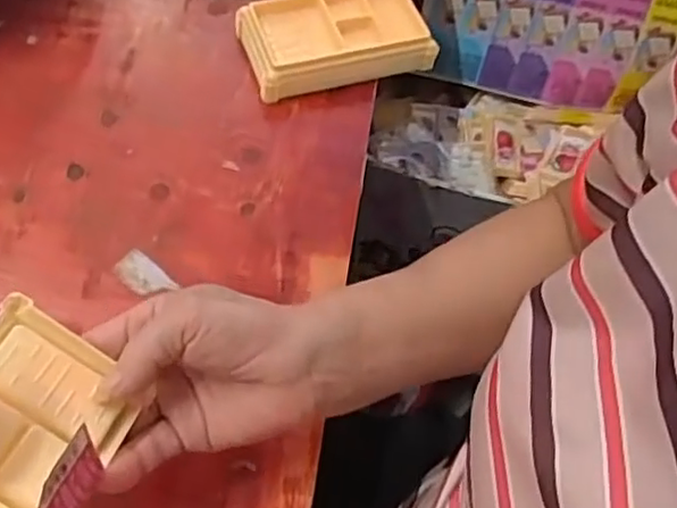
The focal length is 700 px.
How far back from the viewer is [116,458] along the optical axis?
1.025ft

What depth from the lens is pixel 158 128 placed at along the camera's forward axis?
507mm

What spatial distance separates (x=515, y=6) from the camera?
875 mm

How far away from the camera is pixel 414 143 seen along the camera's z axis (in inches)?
33.13

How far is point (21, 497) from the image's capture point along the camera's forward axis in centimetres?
28.0

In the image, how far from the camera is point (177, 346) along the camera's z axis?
1.037ft

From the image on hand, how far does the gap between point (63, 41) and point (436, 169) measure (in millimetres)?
436

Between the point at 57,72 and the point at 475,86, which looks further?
the point at 475,86

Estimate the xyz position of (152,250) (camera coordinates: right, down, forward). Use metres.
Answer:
(-0.126, -0.003, 0.459)

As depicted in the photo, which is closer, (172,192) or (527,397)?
(527,397)

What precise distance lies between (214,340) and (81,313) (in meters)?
0.16

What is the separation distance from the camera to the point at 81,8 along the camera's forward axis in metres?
0.55

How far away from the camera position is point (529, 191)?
32.16 inches

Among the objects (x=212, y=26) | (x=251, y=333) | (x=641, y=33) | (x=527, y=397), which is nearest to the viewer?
(x=527, y=397)

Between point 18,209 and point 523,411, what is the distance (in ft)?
1.15

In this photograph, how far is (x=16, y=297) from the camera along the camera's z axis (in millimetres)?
316

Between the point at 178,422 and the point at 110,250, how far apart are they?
0.16 metres

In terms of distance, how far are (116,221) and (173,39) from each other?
17.5cm

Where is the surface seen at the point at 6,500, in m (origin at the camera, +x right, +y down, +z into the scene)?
(-0.137, 0.100, 0.278)

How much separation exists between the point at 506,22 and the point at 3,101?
619 mm

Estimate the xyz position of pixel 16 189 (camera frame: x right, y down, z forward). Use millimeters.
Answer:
(-225, -45, 466)

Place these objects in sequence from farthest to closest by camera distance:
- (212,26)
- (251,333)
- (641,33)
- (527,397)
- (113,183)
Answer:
(641,33) → (212,26) → (113,183) → (251,333) → (527,397)

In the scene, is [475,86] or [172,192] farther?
[475,86]
